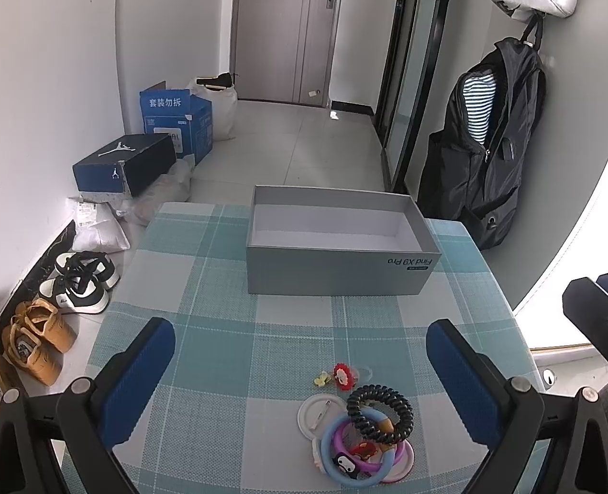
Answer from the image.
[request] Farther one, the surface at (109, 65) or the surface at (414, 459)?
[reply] The surface at (109, 65).
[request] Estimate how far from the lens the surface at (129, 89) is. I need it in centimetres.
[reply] 101.2 cm.
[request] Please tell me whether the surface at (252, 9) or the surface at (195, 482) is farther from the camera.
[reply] The surface at (252, 9).
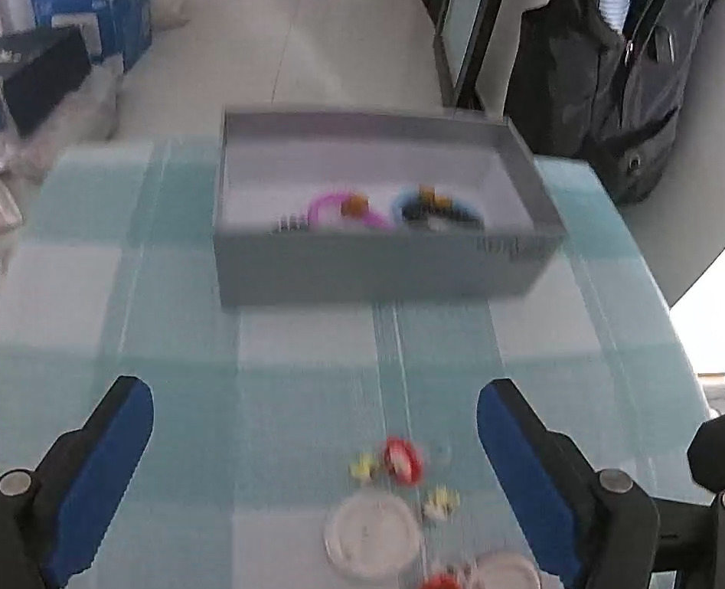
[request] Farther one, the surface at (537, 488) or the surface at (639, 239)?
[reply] The surface at (639, 239).
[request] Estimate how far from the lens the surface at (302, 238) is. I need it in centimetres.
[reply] 20.3 cm.
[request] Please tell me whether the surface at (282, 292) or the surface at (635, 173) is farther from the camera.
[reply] The surface at (635, 173).
